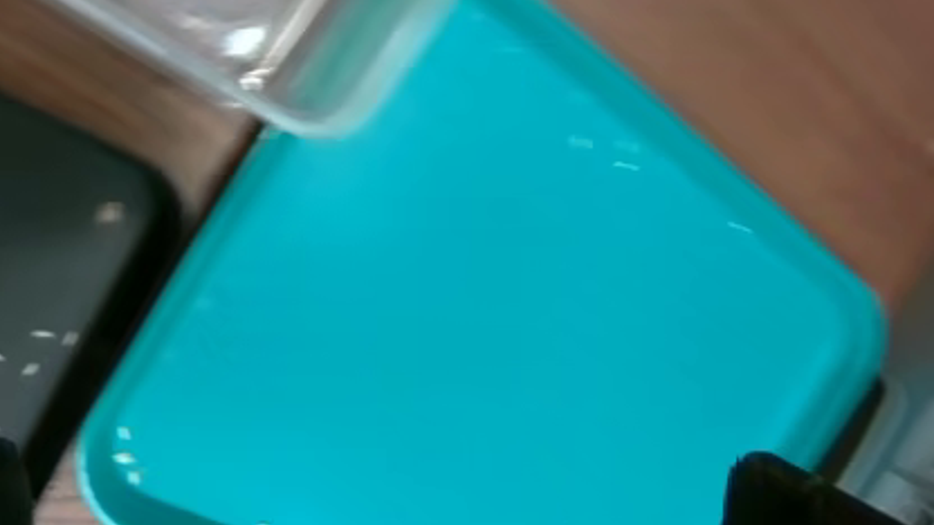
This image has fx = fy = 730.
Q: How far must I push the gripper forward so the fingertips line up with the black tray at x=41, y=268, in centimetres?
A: 18.6 centimetres ahead.
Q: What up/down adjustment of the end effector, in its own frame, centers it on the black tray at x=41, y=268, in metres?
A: You'd move 0.075 metres down.
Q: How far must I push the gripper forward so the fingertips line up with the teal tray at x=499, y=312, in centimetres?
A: 24.7 centimetres ahead.
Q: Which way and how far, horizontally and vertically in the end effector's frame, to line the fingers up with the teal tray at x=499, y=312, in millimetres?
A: The gripper should go 62 millimetres to the right and 135 millimetres down.
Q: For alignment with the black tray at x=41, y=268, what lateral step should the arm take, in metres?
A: From here, 0.137 metres to the left.
